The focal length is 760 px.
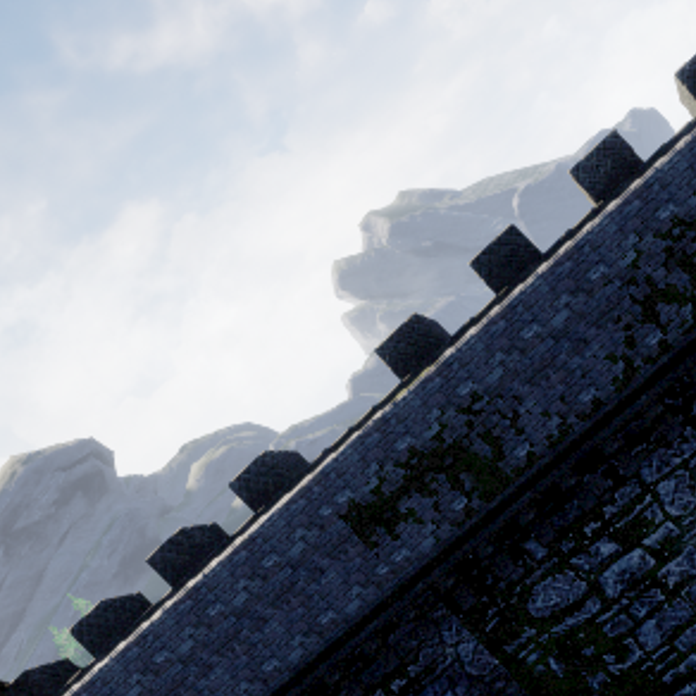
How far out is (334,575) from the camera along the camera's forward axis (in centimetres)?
1440

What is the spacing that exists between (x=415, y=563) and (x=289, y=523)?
7.96 feet

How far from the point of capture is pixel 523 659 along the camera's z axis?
1427 centimetres

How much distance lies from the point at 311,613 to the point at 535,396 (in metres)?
5.91

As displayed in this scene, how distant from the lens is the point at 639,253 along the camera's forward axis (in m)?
12.0

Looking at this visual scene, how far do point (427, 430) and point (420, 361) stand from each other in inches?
172

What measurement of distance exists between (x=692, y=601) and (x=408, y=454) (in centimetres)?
598

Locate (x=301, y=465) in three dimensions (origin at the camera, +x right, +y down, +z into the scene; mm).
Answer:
(-969, 2943, 19738)

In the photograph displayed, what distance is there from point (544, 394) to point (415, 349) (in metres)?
5.21

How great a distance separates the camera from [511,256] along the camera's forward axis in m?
16.7

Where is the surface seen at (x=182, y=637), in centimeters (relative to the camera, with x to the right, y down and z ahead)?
(-295, 549, 1542)

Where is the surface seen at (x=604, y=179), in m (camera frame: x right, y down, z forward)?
(5.64, -3.69, 15.88)

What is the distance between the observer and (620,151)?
15.7 metres

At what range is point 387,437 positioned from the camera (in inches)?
538

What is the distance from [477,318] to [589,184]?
3.84 m

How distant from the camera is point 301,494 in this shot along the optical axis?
46.9ft

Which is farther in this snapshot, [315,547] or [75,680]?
[75,680]

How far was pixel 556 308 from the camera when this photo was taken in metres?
12.5

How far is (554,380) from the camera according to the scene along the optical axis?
12708 millimetres
